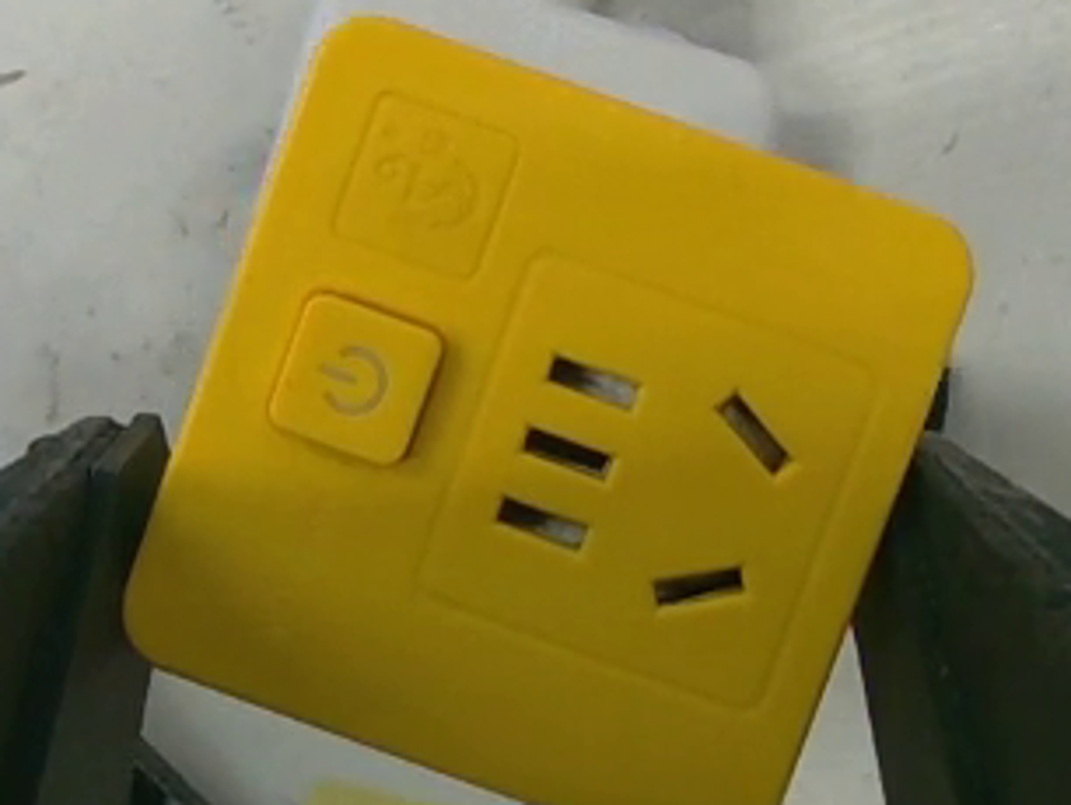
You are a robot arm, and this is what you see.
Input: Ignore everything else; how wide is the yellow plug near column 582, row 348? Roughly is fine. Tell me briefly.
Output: The true width of the yellow plug near column 582, row 348 is 6 centimetres.
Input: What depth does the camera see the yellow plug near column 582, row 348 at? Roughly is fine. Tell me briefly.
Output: The camera sees the yellow plug near column 582, row 348 at a depth of 12 centimetres.
